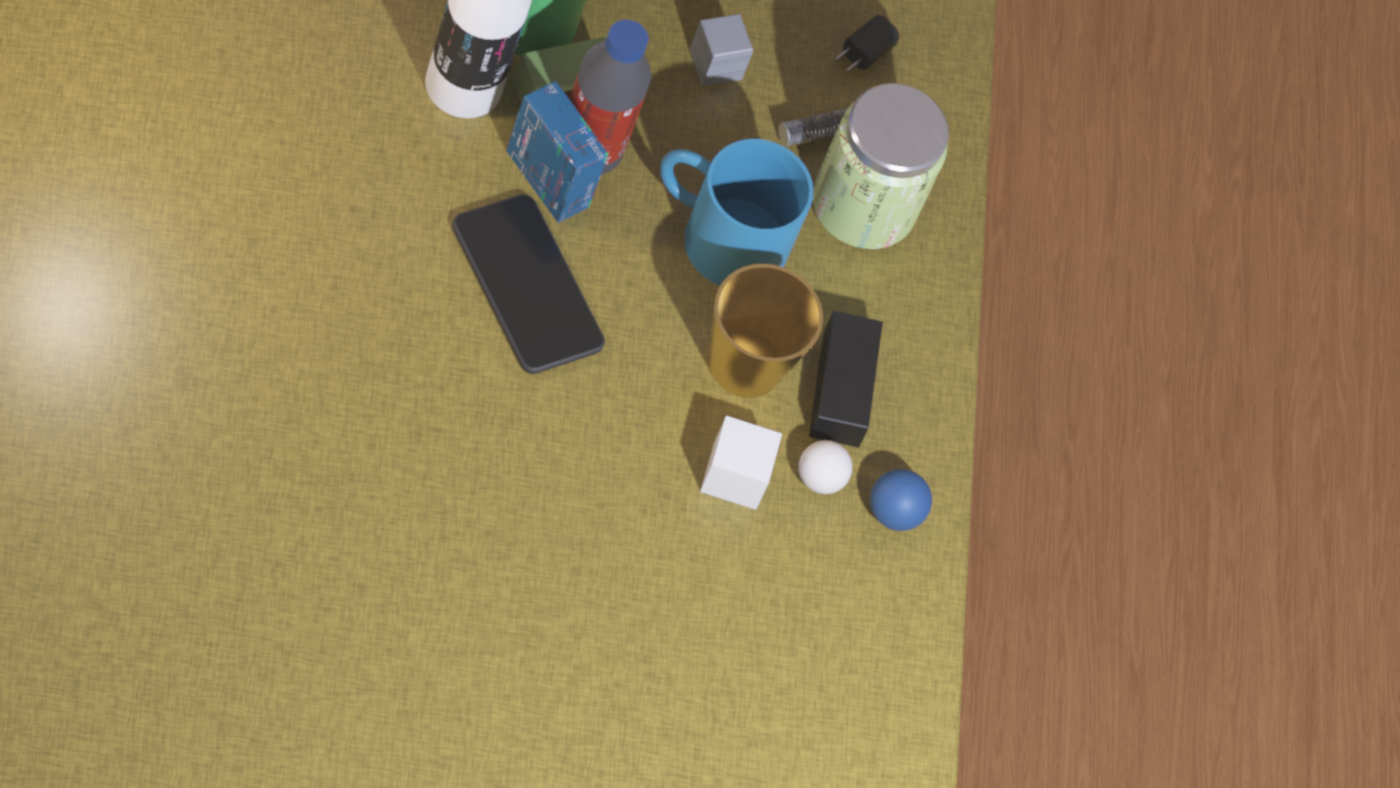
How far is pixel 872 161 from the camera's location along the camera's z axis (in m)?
3.728

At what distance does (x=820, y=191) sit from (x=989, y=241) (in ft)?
3.171

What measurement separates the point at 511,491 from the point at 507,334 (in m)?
0.128

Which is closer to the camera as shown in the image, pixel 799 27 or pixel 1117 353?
pixel 799 27

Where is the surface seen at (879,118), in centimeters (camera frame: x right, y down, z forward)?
(13.5, -20.7, 374.4)

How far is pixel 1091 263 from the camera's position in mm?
4773

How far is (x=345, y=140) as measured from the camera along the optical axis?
3784mm

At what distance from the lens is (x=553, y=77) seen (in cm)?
379.7

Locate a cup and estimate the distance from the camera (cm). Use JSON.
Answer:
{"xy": [761, 328], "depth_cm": 376.5}

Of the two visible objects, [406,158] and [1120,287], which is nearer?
[406,158]

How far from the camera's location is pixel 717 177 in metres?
3.779

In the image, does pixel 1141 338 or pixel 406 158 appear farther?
pixel 1141 338

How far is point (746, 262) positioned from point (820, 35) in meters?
0.251

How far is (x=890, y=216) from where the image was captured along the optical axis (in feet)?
12.411

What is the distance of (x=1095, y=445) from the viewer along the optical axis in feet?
15.350

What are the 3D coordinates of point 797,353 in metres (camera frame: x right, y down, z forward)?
(0.072, -0.030, 3.680)

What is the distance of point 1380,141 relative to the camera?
4907 millimetres

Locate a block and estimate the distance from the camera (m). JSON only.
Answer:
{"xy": [721, 50], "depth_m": 3.834}

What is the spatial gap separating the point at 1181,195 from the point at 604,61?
49.24 inches
